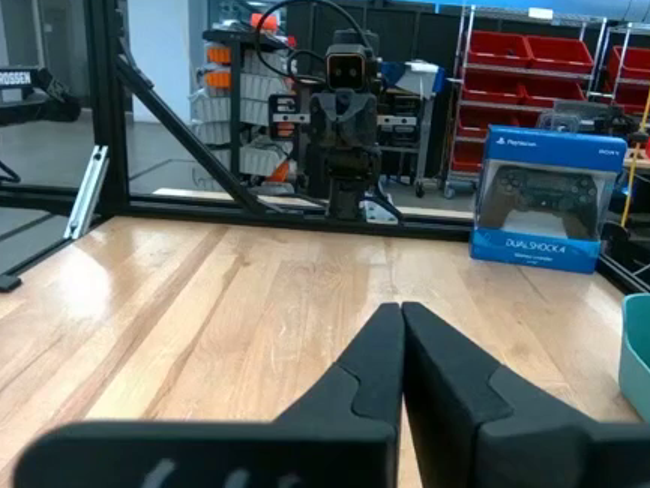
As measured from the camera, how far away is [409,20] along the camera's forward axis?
373.3 centimetres

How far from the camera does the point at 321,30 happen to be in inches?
148.27

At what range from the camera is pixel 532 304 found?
0.549 m

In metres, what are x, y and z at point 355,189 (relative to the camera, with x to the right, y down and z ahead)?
(0.047, -0.083, 0.744)

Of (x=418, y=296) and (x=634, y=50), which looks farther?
(x=634, y=50)

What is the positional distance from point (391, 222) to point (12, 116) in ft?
2.105

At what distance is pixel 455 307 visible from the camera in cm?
53.1

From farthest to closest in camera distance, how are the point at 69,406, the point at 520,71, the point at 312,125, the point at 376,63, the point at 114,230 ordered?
the point at 520,71 → the point at 114,230 → the point at 376,63 → the point at 312,125 → the point at 69,406

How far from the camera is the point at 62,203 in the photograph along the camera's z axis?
2.479 feet

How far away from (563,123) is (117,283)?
2.435m

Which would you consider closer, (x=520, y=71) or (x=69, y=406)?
(x=69, y=406)

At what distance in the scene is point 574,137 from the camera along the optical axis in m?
0.594

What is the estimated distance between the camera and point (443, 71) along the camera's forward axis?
3.570m

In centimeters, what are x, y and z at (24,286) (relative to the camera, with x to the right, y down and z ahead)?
(-31.3, 4.4, 52.2)

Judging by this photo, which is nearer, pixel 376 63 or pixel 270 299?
pixel 270 299

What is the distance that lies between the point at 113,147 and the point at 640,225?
142.58 inches

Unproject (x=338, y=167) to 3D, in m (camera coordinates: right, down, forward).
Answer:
(0.021, -0.114, 0.726)

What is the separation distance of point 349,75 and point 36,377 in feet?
1.442

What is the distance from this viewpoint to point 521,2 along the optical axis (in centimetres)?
402.6

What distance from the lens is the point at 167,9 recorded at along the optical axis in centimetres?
463.5

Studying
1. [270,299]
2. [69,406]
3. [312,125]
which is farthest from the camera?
[312,125]

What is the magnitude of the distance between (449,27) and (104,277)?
3.751 m

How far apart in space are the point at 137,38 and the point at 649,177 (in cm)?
452.1
